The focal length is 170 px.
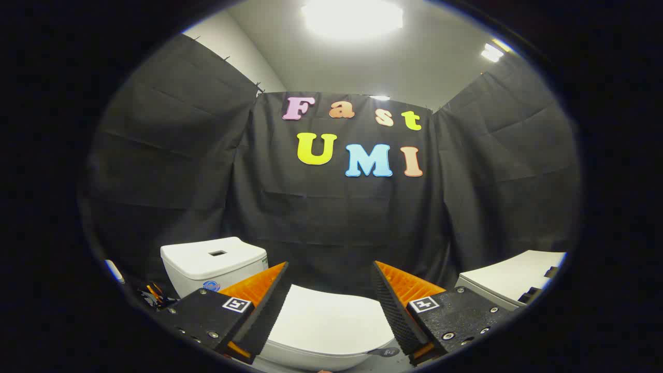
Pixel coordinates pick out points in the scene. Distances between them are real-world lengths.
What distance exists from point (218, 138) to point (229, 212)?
68.3cm

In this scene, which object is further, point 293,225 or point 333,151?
point 333,151

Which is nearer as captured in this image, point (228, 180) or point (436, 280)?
point (436, 280)

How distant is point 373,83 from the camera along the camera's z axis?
8.343 ft

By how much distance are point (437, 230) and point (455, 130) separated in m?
1.030

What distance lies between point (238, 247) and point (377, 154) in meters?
1.255

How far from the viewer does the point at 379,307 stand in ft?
1.218

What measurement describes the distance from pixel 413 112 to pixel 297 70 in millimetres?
2589

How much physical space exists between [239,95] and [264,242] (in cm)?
161.5

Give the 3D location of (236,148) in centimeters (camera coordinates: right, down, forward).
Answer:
(-88.0, -45.4, 126.0)

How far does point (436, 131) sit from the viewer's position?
4.602 feet

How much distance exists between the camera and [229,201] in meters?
1.126

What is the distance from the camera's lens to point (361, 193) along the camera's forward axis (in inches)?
49.50

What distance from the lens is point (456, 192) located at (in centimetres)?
106.1

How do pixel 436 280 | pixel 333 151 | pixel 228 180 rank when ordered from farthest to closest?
pixel 333 151 → pixel 228 180 → pixel 436 280

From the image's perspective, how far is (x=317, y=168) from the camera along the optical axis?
4.355 feet

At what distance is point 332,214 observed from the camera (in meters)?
1.196

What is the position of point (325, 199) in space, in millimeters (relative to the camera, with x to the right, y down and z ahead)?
(-81, 53, 1235)

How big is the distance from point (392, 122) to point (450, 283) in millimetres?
1657

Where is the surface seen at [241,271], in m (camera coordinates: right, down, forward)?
(-0.268, 0.251, 0.376)

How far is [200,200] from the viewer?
33.22 inches

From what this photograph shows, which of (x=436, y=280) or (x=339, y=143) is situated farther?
(x=339, y=143)

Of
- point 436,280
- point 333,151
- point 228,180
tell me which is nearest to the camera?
point 436,280
